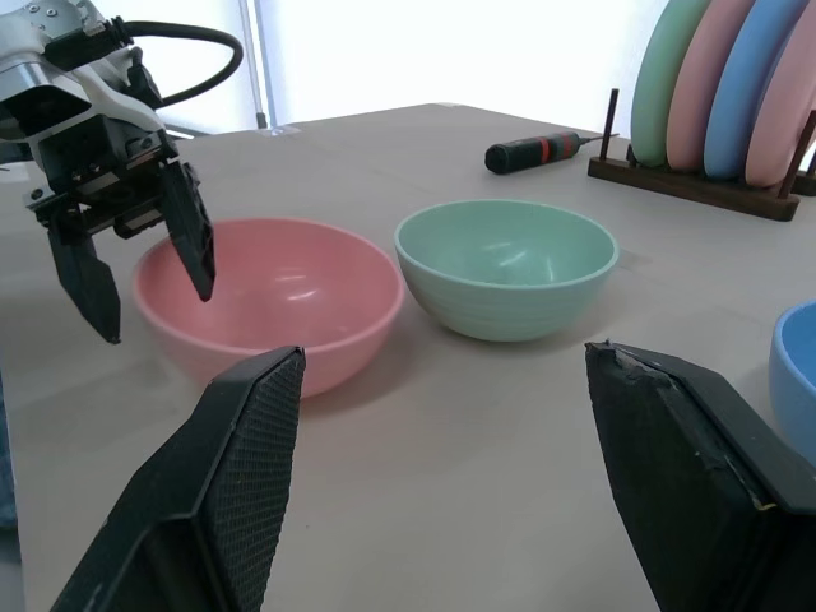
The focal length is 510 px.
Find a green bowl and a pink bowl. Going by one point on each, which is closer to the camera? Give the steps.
Green bowl: at (505, 270), depth ≈ 35.8 cm
Pink bowl: at (310, 286), depth ≈ 32.1 cm
Compare the depths: 32.1 < 35.8
Closer: pink bowl
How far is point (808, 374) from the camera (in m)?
0.23
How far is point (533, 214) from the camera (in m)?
0.36
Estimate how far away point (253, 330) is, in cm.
29.4
